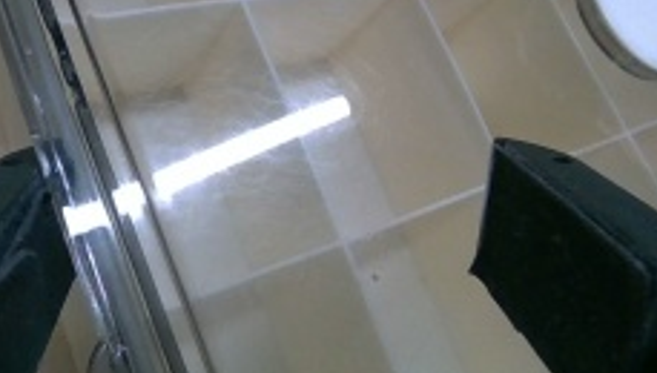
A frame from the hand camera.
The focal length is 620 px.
Q1. how far is the spot at 621,305 from the round white disc at 635,12 in real life
Report lengths in inches. Tell me briefly.
A1. They're about 4.4 inches apart.

Q2. how far is the spot at 299,47 from the spot at 408,153 in real life
Report lengths in inches. Tell me briefly.
A2. They're about 1.9 inches apart.

Q3. how far is the spot at 81,202 from the spot at 466,98 in real life
Report lengths in inches. Tell me briefly.
A3. They're about 5.1 inches apart.

